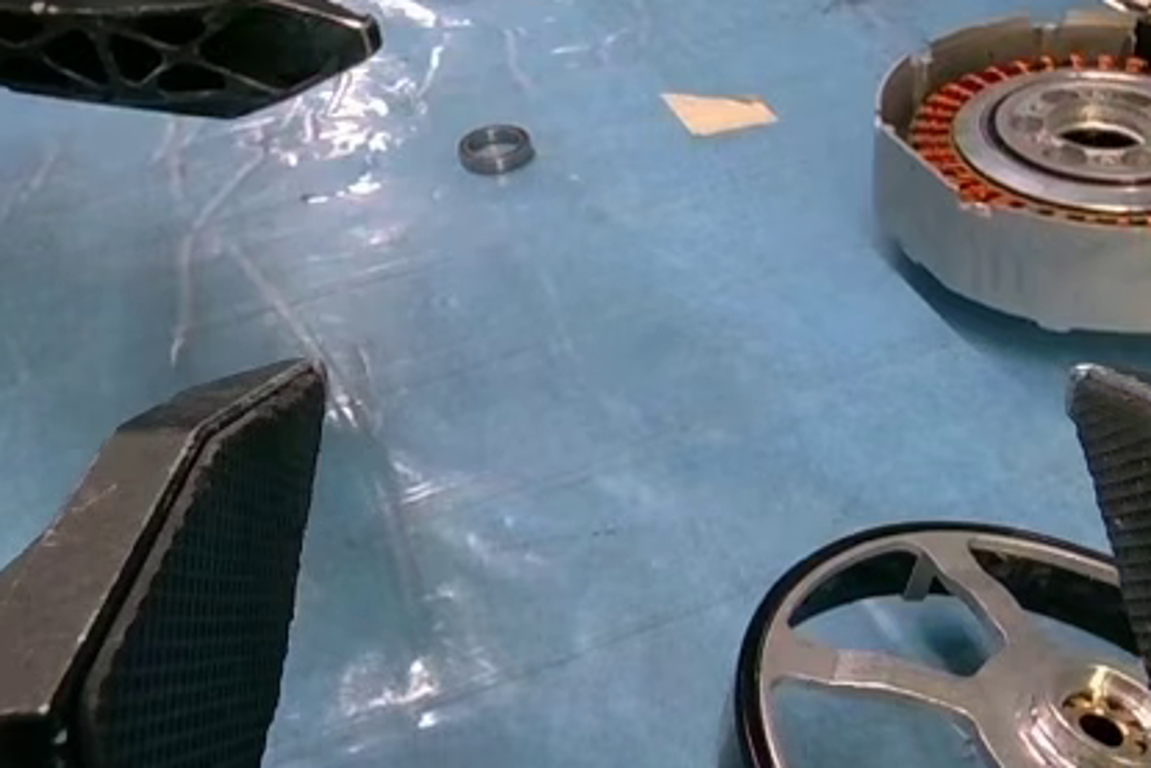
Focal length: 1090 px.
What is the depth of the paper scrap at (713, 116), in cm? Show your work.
Actual size ≈ 2.9 cm
Opposite edges: (674, 114), (773, 120)
Size in the image = √((773 - 674)² + (120 - 114)²) = 99 px
Depth = focal length · actual size / size in the image = 1090 · 2.9 / 99 = 31.9 cm
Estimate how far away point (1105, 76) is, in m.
0.244
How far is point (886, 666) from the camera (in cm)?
13.7
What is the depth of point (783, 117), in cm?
30.7
